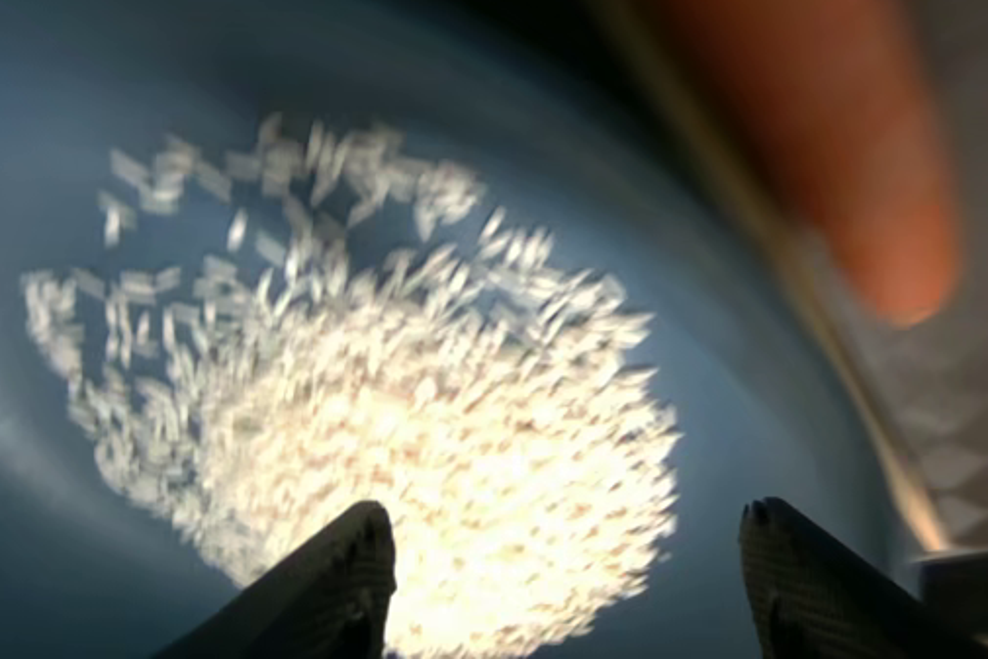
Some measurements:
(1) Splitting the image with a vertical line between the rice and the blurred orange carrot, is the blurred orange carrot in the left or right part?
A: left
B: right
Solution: B
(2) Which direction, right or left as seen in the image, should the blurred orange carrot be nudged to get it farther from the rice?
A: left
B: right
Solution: B
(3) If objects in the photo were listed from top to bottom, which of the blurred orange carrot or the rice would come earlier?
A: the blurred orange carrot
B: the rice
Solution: A
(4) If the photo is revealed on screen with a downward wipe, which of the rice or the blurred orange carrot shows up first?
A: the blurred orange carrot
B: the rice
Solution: A
